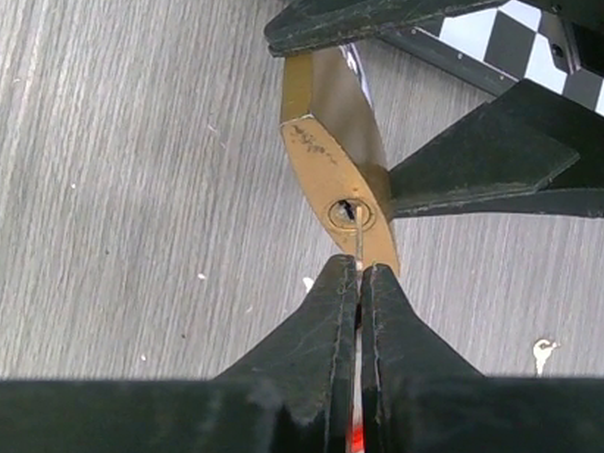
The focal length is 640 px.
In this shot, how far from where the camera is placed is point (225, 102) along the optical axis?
1.112ft

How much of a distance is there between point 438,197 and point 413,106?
0.19 meters

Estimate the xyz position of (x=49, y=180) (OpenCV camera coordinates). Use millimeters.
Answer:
(-117, -22, 310)

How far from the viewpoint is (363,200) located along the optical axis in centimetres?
17.3

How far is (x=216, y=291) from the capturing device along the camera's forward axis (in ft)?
1.14

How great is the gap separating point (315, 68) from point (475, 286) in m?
0.29

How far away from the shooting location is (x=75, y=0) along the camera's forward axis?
0.30m

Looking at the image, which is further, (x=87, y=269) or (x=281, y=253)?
(x=281, y=253)

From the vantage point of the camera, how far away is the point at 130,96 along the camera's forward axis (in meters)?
0.32

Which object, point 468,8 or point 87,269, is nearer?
point 468,8

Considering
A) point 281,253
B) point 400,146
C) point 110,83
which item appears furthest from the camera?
point 400,146

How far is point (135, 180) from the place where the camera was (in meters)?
0.33

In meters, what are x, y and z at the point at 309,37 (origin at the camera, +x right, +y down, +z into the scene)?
(0.002, -0.051, 0.170)

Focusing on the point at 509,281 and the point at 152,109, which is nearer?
the point at 152,109

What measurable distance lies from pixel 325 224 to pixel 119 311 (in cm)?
18.3

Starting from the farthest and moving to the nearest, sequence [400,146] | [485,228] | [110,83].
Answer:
[485,228] → [400,146] → [110,83]

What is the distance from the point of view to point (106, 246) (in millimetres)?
323

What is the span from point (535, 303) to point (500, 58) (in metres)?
0.18

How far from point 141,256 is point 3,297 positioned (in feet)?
0.21

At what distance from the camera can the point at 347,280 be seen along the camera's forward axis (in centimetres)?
12.7

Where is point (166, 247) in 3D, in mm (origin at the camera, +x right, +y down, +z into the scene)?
(-68, 11, 335)

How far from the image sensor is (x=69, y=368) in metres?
0.32

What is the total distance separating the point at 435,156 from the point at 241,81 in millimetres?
153
